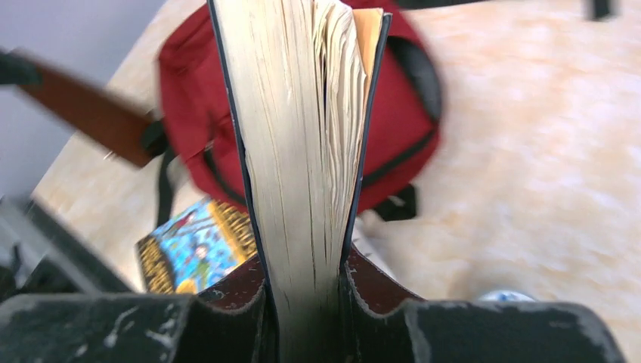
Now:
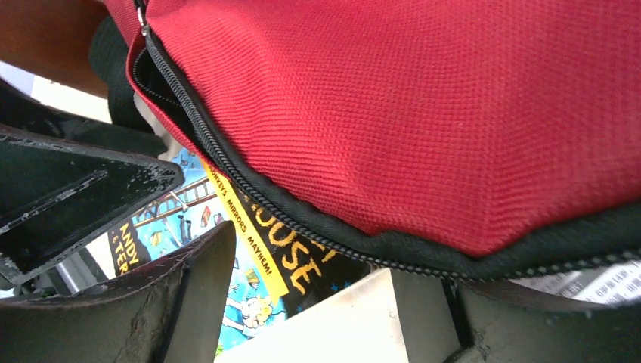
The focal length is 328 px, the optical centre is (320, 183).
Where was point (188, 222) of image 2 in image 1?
[196, 238]
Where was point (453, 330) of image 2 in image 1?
on the gripper
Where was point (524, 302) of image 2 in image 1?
on the gripper
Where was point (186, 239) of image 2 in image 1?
[195, 244]
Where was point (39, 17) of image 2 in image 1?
[124, 127]
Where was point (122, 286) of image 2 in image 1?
on the gripper
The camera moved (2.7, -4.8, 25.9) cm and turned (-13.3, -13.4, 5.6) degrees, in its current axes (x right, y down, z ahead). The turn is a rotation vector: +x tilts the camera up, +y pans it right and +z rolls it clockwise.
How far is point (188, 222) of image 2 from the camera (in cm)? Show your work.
Same point in image 1: (196, 238)
Lens distortion: small
With the camera's turn undone = (196, 238) rotated by (13.3, 13.4, -5.6) degrees = (281, 168)
Shift in x = 281 - 188 = 93 px
Pixels from centre = 281 - 320 = -39 px
Depth = (focal length * move right - pixels from centre * move ahead) / shift = (328 * 2.7 - (-39) * 25.9) / 93 = (885.6 - (-1010.1)) / 93 = 1895.7 / 93 = 20.4 cm
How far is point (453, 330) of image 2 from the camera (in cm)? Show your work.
Same point in image 1: it moves with the camera, so can't triangulate
Depth ≈ 7.7 cm
